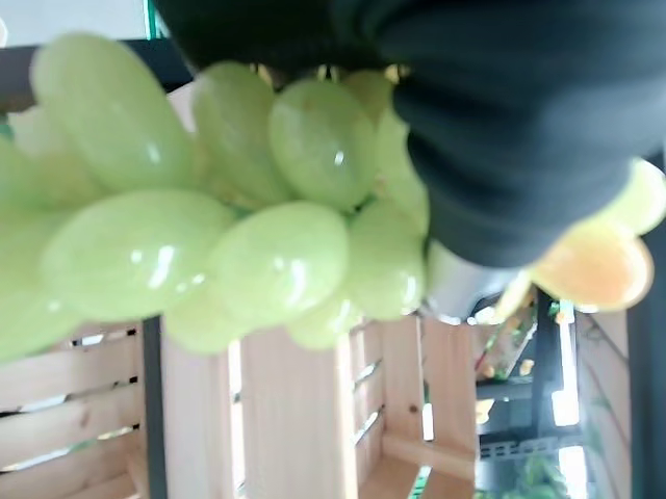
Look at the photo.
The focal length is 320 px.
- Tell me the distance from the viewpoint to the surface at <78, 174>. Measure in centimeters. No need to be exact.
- 6 centimeters
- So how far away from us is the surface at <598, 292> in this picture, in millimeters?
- 86 millimeters
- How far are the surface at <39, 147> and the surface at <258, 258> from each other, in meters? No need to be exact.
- 0.05 meters
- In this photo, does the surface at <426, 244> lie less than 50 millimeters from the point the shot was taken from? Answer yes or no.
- no
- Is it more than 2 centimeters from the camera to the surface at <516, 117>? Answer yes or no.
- yes
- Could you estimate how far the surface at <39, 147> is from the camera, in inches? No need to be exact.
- 3 inches
